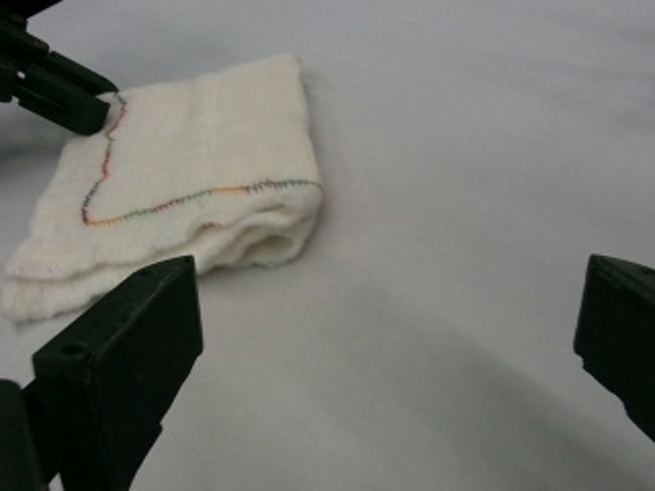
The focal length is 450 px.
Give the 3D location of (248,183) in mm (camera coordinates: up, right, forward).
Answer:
(26, -33, 191)

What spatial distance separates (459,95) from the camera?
0.22 meters

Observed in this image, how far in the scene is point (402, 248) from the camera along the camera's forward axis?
17.0cm

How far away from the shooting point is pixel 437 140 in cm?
20.2

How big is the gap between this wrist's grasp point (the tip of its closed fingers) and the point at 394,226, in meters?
0.07

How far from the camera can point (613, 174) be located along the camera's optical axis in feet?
0.54

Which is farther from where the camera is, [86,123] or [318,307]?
[86,123]

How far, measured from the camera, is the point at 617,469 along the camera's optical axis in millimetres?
111

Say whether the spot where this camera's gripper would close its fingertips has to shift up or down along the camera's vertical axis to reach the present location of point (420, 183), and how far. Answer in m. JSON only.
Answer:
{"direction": "up", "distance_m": 0.033}

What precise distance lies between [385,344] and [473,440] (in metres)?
0.04

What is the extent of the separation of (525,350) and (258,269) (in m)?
0.10

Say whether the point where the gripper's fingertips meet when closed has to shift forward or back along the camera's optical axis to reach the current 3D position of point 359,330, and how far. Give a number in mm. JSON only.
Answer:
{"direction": "forward", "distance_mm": 42}

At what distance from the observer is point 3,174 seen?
0.28 meters

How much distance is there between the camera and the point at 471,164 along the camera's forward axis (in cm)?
18.7

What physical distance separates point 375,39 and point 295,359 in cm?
20.5

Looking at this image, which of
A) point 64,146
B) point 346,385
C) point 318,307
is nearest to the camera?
point 346,385

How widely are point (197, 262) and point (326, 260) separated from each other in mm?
52

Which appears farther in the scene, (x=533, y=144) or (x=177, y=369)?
(x=533, y=144)

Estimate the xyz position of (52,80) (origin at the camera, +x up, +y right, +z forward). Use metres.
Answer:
(0.088, -0.146, 0.242)

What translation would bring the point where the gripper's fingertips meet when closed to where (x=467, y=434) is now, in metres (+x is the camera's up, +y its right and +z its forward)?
(-0.048, 0.026, 0.013)

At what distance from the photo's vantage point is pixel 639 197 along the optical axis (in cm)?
15.7

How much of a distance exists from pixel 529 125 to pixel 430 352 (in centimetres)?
11.6

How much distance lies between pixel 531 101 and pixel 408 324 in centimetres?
12.7

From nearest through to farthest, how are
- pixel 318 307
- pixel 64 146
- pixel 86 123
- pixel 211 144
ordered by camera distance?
pixel 318 307 < pixel 211 144 < pixel 86 123 < pixel 64 146

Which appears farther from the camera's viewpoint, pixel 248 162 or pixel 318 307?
pixel 248 162

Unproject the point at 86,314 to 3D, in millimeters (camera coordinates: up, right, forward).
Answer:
(-11, -38, 72)

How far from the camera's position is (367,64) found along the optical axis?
0.25 metres
